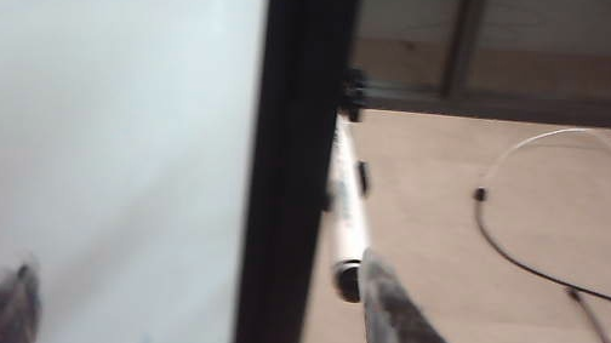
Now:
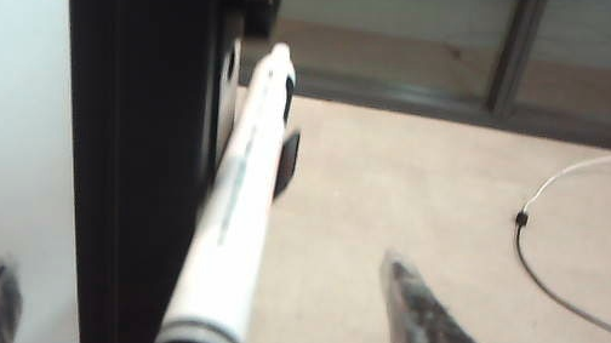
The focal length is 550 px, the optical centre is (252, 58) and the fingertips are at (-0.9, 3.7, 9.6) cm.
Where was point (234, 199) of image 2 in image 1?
[346, 203]
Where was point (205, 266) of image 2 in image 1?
[346, 237]
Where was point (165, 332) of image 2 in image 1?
[336, 267]
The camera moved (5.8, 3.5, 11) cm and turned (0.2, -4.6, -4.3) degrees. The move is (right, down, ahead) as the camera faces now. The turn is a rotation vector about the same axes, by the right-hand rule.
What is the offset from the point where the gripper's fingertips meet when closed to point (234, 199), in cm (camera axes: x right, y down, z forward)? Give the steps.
Match in image 1: (346, 203)
Lens distortion: small
Without the rotation = (346, 203) rotated by (-0.2, 4.6, 4.3) degrees = (381, 216)
Parallax in x = 381 - 234 = 147 px
Pixels from centre = 381 - 252 = 129 px
Depth = (focal length · move right - pixels from centre · move ahead) / parallax = (550 · 5.8 - 129 · 11) / 147 = (3190 - 1419) / 147 = 1771 / 147 = 12.0 cm
Right of the camera = (x - centre x) · depth / focal length = (234 - 252) · 12.0 / 550 = -0.4 cm
Down from the camera = (y - centre y) · depth / focal length = (199 - 58) · 12.0 / 550 = 3.1 cm
Offset = (right, down, depth) - fingertips = (-0.4, 3.1, 12.0) - (-0.9, 3.7, 9.6) = (0.5, -0.6, 2.4) cm
Between the fingers? no
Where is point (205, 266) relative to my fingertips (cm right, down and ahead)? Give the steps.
Match in image 1: (346, 237)
Lens distortion: small
Without the rotation = (346, 237) rotated by (-0.2, 4.6, 4.3) degrees = (378, 250)
Parallax in x = 378 - 205 = 173 px
Pixels from centre = 378 - 252 = 126 px
Depth = (focal length · move right - pixels from centre · move ahead) / parallax = (550 · 5.8 - 126 · 11) / 173 = (3190 - 1386) / 173 = 1804 / 173 = 10.4 cm
Right of the camera = (x - centre x) · depth / focal length = (205 - 252) · 10.4 / 550 = -0.9 cm
Down from the camera = (y - centre y) · depth / focal length = (266 - 58) · 10.4 / 550 = 3.9 cm
Offset = (right, down, depth) - fingertips = (-0.9, 3.9, 10.4) - (-0.9, 3.7, 9.6) = (0.0, 0.2, 0.8) cm
Between the fingers? maybe
